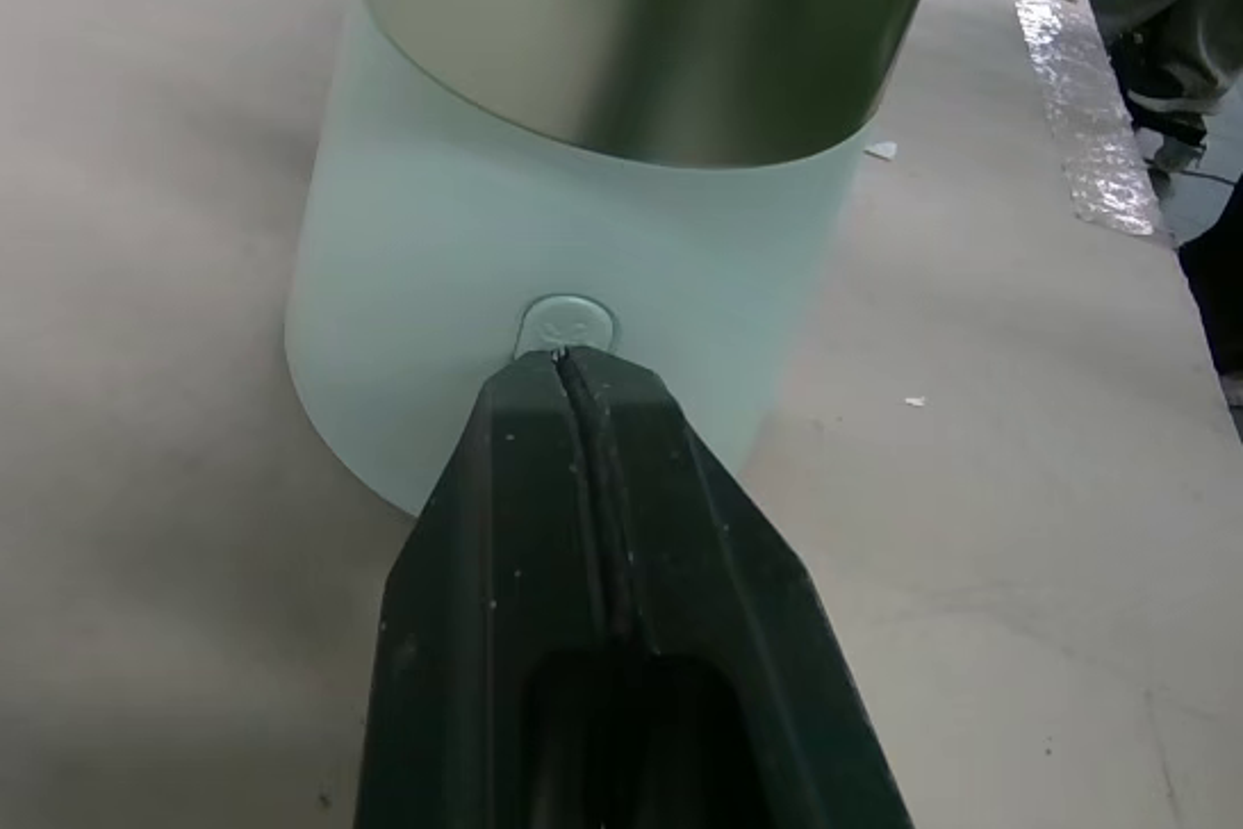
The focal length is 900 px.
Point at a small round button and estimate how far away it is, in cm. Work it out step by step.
Pixel: (565, 326)
Edge pixels: (520, 327), (613, 319)
Size in the image = √((613 - 520)² + (327 - 319)²) = 93 px
Real size ≈ 1.0 cm
Distance = focal length × real size / size in the image = 900 × 1.0 / 93 = 9.7 cm
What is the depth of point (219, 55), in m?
0.20
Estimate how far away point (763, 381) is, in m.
0.12
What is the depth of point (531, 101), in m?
0.08
